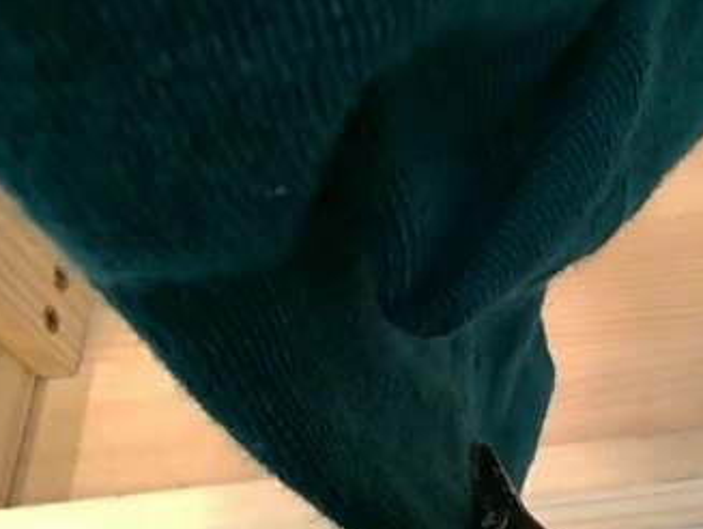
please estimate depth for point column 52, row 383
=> Around 37.6 cm
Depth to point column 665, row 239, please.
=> Around 34.4 cm
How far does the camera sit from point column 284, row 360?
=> Around 7.1 cm
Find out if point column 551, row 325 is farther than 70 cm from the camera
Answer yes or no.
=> No
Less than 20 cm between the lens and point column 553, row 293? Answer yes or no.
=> No
